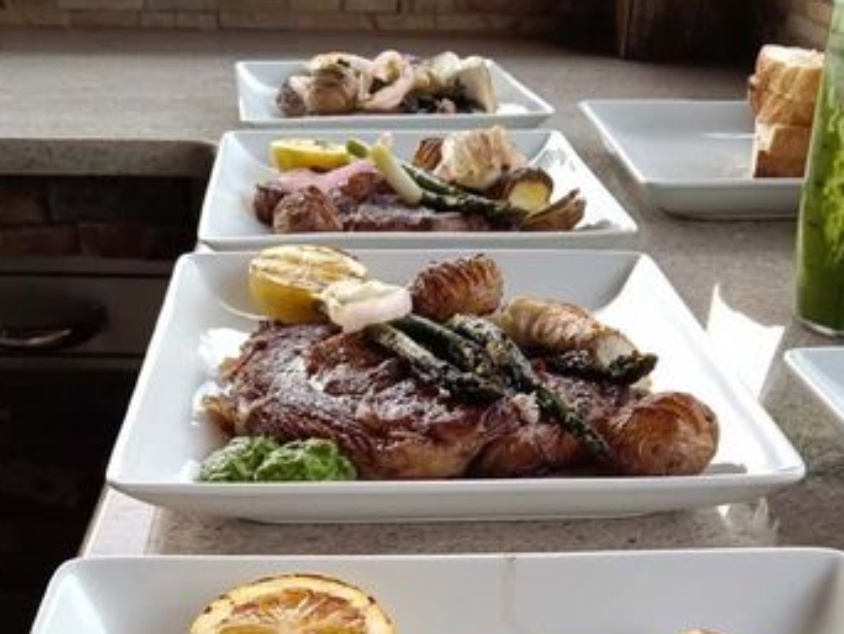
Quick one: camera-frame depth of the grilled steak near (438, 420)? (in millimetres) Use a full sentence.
The z-distance from the camera to the grilled steak near (438, 420) is 707mm.
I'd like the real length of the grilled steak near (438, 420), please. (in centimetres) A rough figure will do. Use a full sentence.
The estimate for the length of the grilled steak near (438, 420) is 19cm.
